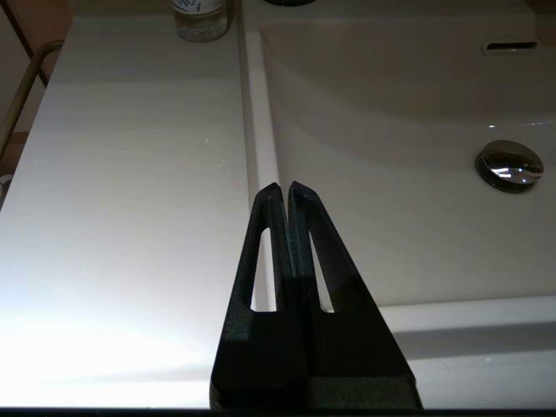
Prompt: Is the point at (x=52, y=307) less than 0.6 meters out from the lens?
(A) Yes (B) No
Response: A

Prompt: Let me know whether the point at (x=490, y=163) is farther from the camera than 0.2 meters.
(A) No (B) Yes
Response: B

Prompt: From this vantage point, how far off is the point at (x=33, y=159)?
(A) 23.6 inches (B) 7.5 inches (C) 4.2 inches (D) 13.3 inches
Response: D

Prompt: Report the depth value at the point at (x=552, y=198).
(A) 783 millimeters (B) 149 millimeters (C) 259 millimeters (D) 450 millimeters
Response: D

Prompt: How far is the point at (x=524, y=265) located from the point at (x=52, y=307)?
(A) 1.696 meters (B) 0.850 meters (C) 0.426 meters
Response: C

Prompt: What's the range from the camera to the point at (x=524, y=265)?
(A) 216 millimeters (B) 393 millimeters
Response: B

